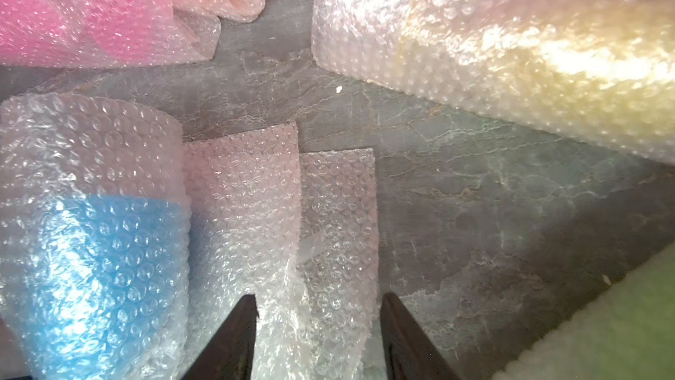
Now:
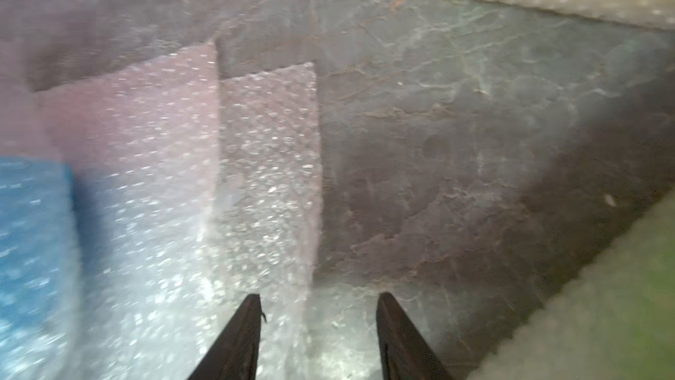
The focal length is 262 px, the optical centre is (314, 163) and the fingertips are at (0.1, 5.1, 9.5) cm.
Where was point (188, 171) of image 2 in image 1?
[276, 224]
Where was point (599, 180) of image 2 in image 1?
[597, 263]
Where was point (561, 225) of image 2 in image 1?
[569, 296]
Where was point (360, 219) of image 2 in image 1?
[406, 275]
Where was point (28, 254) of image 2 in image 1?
[165, 275]
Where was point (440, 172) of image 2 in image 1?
[470, 243]
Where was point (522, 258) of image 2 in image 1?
[539, 321]
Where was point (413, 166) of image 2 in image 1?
[448, 236]
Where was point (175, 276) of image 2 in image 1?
[260, 311]
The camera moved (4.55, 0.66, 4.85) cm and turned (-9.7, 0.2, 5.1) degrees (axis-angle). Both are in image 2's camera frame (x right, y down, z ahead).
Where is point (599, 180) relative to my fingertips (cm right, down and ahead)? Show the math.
Match in image 1: (597, 263)
Lens distortion: small, but non-square pixels can throw off triangulation
Depth by eye ≈ 13.9 cm
Right of the camera = (x − centre x) × depth ÷ focal length = (599 − 314) × 13.9 ÷ 262 = 15.1 cm
Down from the camera = (y − centre y) × depth ÷ focal length = (180 − 163) × 13.9 ÷ 262 = 0.9 cm
Offset = (right, down, depth) − fingertips = (15.1, 0.9, 13.9) − (0.1, 5.1, 9.5) = (15.0, -4.2, 4.4) cm
Between the fingers? no
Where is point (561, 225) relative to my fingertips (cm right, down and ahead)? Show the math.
Match in image 1: (569, 296)
Lens distortion: small
With the camera's turn undone = (569, 296) rotated by (9.7, -0.2, -5.1) degrees = (560, 223)
Parallax in y = 223 − 225 = -2 px, too small to triangulate
Depth by eye ≈ 13.8 cm
Right of the camera ≈ 13.1 cm
Down from the camera ≈ 3.1 cm
Offset = (right, down, depth) − fingertips = (13.1, 3.1, 13.8) − (0.1, 5.1, 9.5) = (13.0, -2.0, 4.3) cm
Between the fingers? no
